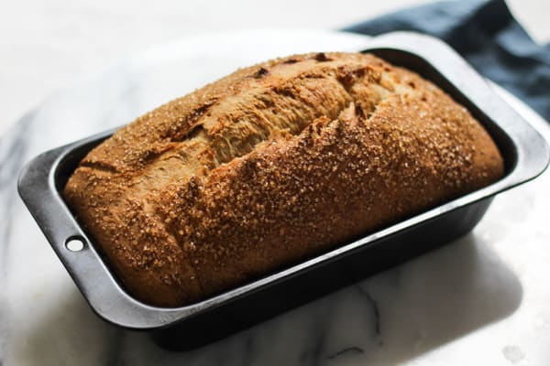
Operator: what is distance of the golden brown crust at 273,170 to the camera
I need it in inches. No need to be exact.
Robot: Approximately 24 in.
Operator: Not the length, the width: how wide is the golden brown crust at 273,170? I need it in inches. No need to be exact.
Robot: 4 in
